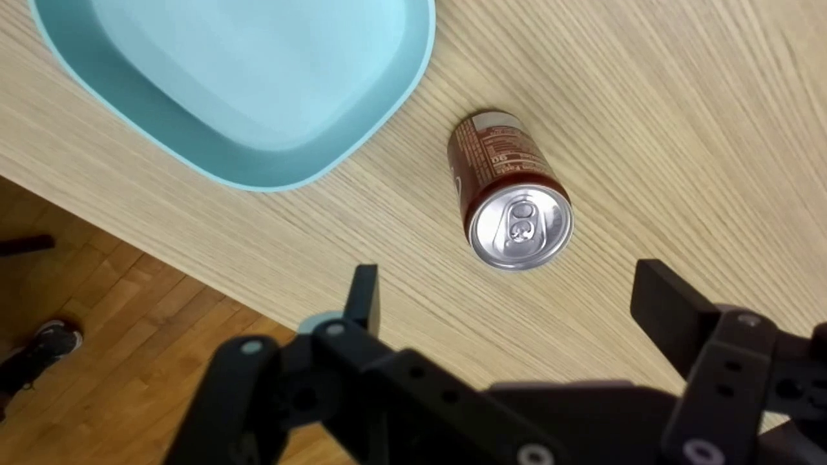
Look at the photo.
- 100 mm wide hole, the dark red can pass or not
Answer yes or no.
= yes
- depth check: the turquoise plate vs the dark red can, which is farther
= turquoise plate
